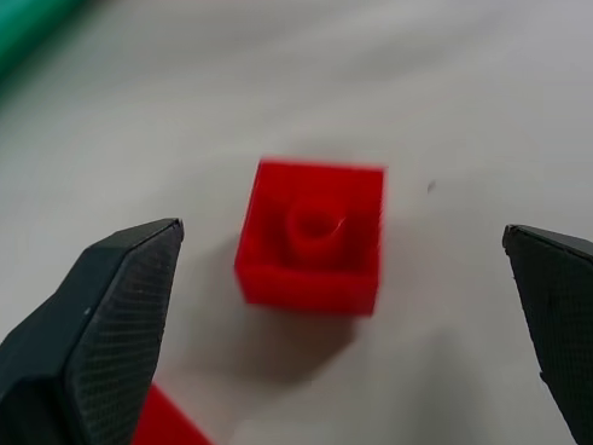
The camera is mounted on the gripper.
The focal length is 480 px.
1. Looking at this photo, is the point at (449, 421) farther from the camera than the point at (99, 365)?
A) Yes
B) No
A
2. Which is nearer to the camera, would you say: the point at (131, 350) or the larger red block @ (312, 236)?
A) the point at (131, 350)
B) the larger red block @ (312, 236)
A
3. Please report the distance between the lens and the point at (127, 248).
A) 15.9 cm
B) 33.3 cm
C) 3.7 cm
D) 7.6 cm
D
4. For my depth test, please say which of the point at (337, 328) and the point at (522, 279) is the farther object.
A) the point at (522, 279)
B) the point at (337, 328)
B
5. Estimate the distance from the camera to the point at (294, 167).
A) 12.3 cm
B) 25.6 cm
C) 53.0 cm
A
